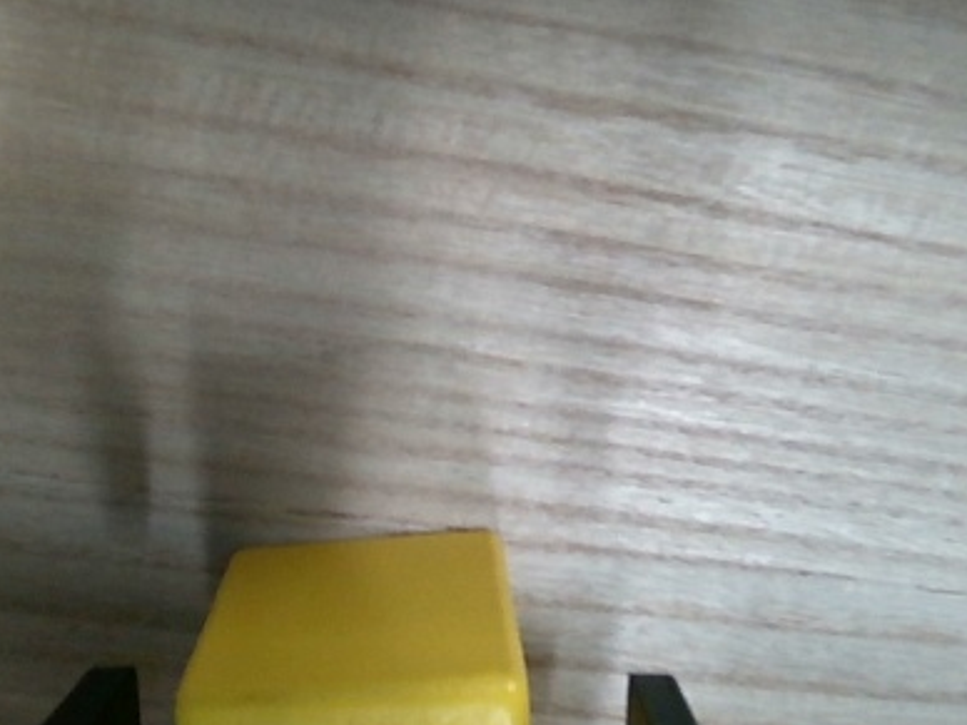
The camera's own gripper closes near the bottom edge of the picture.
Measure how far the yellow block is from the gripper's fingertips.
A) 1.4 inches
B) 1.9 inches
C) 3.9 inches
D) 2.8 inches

A

